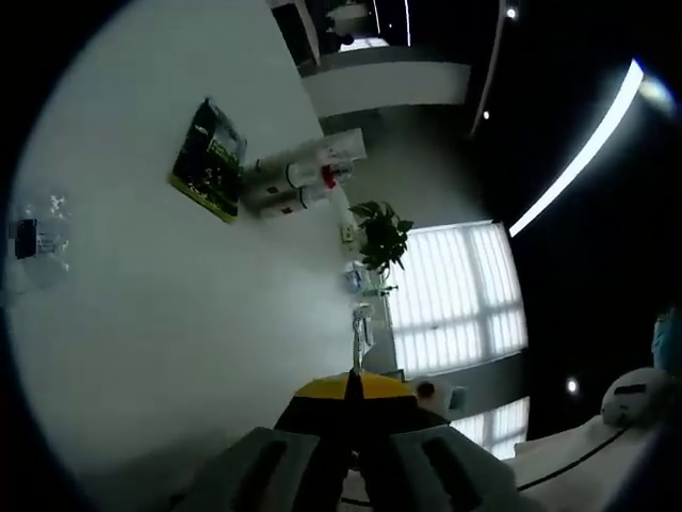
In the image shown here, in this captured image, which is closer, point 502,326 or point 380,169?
point 502,326

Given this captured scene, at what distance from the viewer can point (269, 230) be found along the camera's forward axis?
1.210 ft

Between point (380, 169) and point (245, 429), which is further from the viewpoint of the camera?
point (380, 169)

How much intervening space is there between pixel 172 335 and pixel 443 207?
2.91 m

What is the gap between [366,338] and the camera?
1.37m

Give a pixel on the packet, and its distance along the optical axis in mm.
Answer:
(208, 160), 208 mm

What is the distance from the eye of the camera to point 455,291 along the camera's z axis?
2.41 m

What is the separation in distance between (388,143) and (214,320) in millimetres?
3341

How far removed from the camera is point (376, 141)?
2903 mm

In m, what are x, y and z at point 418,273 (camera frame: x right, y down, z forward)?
(0.777, 0.040, 2.529)

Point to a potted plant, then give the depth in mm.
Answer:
(382, 237), 1119 mm

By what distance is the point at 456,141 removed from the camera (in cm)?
276.7

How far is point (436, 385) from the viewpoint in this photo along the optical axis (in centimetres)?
24.9

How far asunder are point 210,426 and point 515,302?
3.03 metres

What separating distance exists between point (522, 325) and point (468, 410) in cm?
123.7

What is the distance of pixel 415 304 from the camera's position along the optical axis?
2.46 m

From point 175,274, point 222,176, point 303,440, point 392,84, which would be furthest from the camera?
point 392,84

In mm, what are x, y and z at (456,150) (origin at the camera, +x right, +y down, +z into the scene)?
(1561, -1760, 2730)

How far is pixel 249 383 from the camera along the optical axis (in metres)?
0.24
